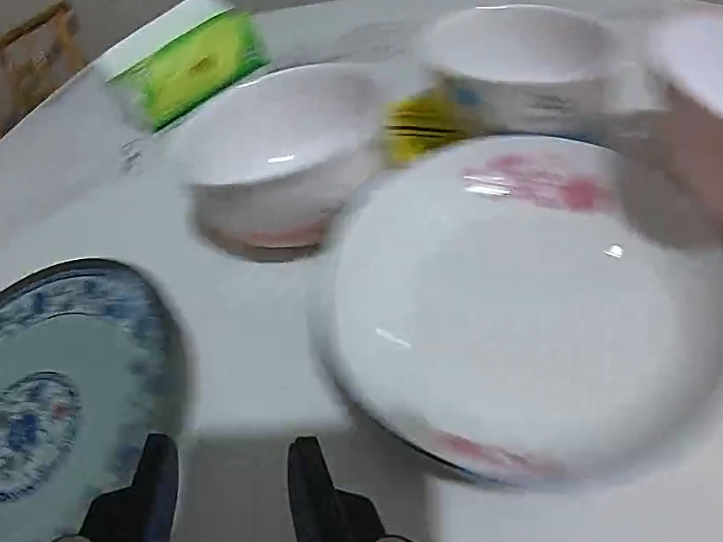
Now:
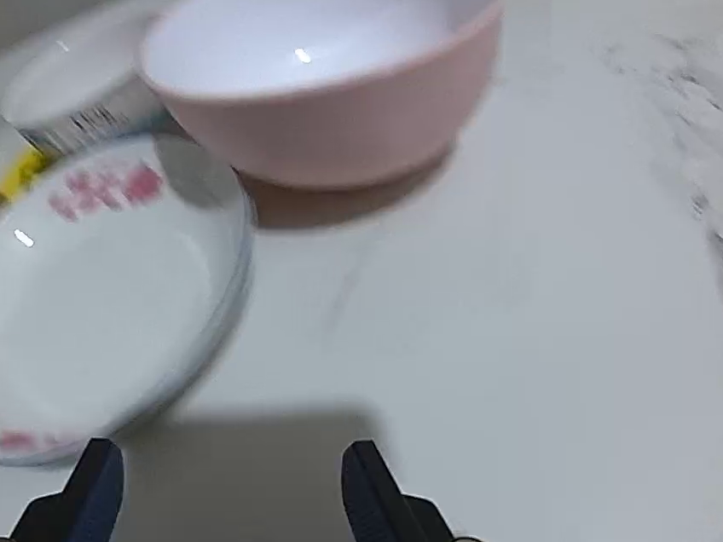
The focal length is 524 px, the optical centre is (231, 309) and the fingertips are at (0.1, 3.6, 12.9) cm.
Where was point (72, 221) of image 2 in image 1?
[497, 204]
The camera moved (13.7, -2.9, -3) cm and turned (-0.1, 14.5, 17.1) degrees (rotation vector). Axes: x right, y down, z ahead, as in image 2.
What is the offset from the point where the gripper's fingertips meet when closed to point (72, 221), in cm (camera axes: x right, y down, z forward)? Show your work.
Match in image 1: (497, 204)
Lens distortion: too large to triangulate
Depth by eye: about 28.4 cm
Right of the camera: about -9.0 cm
Down from the camera: about -4.9 cm
From the fingertips = (right, down, depth) - fingertips = (-9.0, -4.9, 28.4) - (0.1, 3.6, 12.9) = (-9.1, -8.5, 15.5) cm
Would the fingertips close on that exact spot? no
